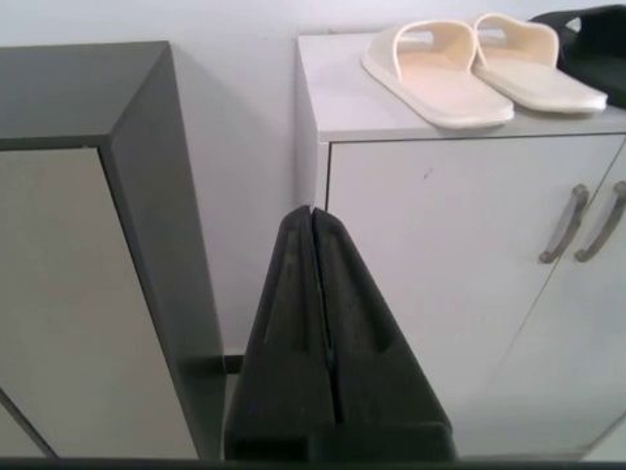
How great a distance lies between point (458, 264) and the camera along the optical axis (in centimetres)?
35.3

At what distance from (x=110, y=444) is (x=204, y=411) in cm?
11.6

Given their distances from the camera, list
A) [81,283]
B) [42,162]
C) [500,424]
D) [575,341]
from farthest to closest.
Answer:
[500,424] > [575,341] > [81,283] > [42,162]

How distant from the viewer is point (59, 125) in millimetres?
256

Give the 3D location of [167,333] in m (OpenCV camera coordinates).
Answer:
(-0.132, 0.089, 0.375)

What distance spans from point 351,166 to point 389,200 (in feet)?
0.135

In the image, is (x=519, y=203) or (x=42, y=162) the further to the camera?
(x=519, y=203)

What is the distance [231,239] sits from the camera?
571mm

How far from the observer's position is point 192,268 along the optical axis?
1.585 feet

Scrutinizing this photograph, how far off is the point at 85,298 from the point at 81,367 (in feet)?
0.326

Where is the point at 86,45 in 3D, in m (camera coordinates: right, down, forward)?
(-0.215, -0.181, 0.388)

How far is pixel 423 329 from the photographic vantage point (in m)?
0.407

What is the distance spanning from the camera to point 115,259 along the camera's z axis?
306mm

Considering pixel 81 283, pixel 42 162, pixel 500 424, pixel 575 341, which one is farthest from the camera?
pixel 500 424

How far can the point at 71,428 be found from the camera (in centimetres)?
44.9

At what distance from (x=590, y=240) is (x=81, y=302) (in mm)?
407

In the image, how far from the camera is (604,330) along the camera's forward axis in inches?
17.31

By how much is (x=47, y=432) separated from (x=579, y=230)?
0.562 m

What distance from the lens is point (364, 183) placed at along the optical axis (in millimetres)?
291

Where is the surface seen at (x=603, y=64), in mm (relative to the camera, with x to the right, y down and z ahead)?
(216, -128, 338)

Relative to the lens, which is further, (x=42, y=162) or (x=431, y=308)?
(x=431, y=308)

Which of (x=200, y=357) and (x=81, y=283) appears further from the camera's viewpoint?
(x=200, y=357)

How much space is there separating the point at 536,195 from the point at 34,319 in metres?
0.402
